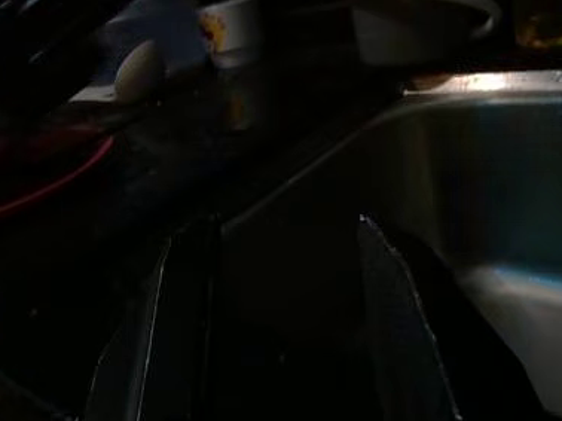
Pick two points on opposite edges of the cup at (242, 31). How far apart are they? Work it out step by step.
Actual size ≈ 7.4 cm
Opposite edges: (206, 39), (263, 27)
Apparent size = √((263 - 206)² + (39 - 27)²) = 58 px
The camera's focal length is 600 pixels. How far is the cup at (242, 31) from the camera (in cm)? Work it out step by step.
Depth = focal length · actual size / apparent size = 600 · 7.4 / 58 = 76.6 cm
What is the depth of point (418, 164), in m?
0.52
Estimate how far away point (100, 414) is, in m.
0.07
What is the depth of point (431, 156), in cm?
51.8
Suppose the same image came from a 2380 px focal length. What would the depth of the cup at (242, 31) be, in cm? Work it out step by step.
Depth = focal length · actual size / apparent size = 2380 · 7.4 / 58 = 303.7 cm
